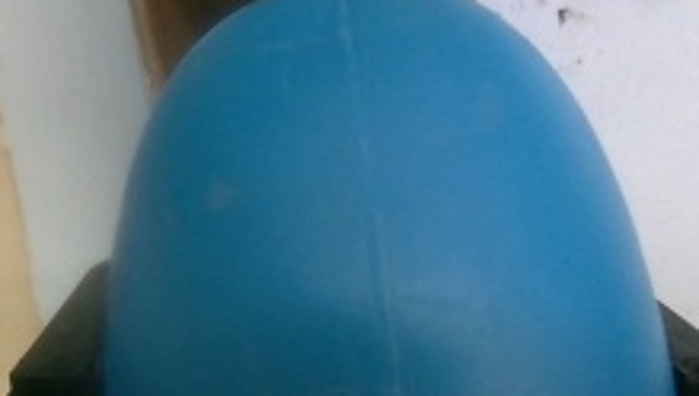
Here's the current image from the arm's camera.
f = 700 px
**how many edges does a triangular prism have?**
A triangular prism has nine edges.

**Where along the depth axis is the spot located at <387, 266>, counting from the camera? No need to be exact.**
3 in

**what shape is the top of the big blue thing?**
It's a smooth, rounded dome.

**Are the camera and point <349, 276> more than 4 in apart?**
no

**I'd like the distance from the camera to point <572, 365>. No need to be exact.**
3 in

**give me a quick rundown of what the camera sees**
A smooth blue plastic-looking object fills most of the view, with a thin seam line running down it. Dark parts show at the lower left and right edges, and the background is mostly pale with a brown patch near the top left.

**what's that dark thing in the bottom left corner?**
Probably a gripper finger

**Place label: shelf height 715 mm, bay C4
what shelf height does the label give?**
The label gives a shelf height of 715 mm.

